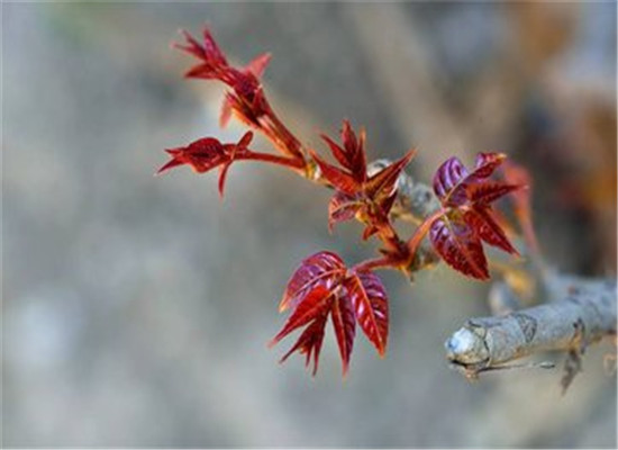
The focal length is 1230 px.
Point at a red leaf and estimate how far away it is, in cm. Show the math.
Pixel: (315, 327)
Endpoints: (282, 361), (323, 286)
Apparent size = √((323 - 282)² + (361 - 286)²) = 85 px
Physical size ≈ 2.0 cm
Distance = focal length · physical size / apparent size = 1230 · 2.0 / 85 = 28.9 cm
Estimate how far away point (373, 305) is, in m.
0.286
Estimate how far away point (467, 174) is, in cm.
29.5
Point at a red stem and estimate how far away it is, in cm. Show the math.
Pixel: (273, 160)
Endpoints: (238, 155), (303, 164)
Apparent size = √((303 - 238)² + (164 - 155)²) = 66 px
Physical size ≈ 1.7 cm
Distance = focal length · physical size / apparent size = 1230 · 1.7 / 66 = 31.7 cm
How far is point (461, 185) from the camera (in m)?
0.294
